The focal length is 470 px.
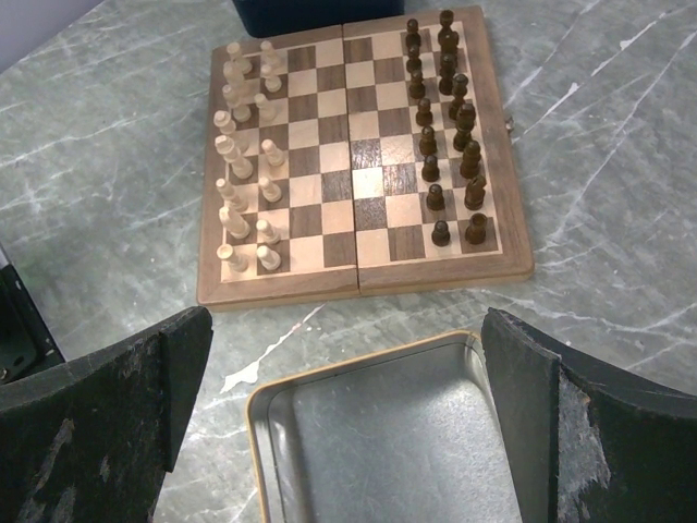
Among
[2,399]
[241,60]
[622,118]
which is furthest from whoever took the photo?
[241,60]

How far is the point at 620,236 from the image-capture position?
39.6cm

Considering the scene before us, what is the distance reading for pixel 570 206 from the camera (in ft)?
1.35

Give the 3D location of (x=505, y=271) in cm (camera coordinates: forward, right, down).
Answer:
(37.8, 12.8, 0.8)

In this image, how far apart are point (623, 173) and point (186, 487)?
462mm

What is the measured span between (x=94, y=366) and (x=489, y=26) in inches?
20.43

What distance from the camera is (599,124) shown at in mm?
433

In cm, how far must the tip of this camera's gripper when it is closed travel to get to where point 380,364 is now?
25.3

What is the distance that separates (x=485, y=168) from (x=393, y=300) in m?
0.14

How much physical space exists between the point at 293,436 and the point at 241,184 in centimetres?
23.0

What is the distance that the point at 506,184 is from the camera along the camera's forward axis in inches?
15.85

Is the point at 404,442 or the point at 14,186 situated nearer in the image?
the point at 404,442

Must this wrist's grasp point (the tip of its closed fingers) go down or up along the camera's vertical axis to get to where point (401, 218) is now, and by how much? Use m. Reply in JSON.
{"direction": "up", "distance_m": 0.055}

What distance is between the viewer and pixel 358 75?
0.47m

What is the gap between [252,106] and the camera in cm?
47.5

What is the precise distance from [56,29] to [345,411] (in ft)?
1.96

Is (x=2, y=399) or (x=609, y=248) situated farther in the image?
(x=609, y=248)

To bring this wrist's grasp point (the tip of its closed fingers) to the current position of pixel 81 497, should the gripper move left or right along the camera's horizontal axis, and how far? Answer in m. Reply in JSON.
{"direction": "left", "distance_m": 0.046}

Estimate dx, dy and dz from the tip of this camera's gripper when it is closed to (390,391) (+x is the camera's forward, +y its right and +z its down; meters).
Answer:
(0.233, 0.035, 0.087)

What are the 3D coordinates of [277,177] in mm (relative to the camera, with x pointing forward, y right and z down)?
(443, -66, -79)

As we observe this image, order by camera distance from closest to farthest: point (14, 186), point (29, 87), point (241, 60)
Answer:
point (241, 60)
point (14, 186)
point (29, 87)

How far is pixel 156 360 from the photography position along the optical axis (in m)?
0.11

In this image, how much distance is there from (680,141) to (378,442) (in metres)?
0.38

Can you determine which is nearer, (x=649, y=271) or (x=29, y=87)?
(x=649, y=271)

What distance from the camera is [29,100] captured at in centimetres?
56.7

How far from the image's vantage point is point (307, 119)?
1.505 ft

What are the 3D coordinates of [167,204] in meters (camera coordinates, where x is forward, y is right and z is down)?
(0.484, -0.183, -0.058)
